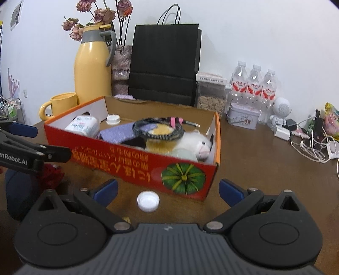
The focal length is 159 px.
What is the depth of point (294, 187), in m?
0.24
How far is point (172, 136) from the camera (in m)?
0.24
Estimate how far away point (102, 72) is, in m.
0.46
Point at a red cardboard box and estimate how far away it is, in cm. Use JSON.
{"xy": [135, 165], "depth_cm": 21.4}
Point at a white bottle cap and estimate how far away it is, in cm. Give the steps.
Location: (148, 201)
Opposite edges: (136, 201), (159, 201)
Size in the image = 159 - 136 = 23 px
Real size ~ 3.0 cm
Distance = focal length * real size / size in the image = 159 * 3.0 / 23 = 20.7 cm
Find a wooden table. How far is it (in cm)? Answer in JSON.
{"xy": [264, 169], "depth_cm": 29.6}
